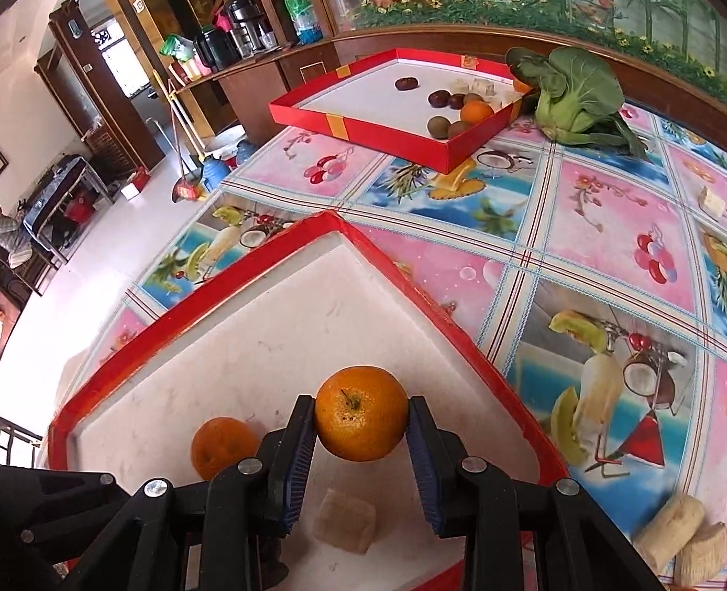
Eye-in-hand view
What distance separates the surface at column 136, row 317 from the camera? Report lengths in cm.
22.9 centimetres
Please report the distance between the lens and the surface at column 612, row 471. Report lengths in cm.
10.3 centimetres
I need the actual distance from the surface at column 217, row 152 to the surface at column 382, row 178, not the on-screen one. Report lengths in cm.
161.3 centimetres
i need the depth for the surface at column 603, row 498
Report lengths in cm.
9.7 centimetres
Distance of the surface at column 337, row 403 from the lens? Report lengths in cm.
10.2 centimetres
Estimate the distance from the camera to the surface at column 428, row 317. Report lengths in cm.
15.6 centimetres
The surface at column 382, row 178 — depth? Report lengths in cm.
26.0 centimetres
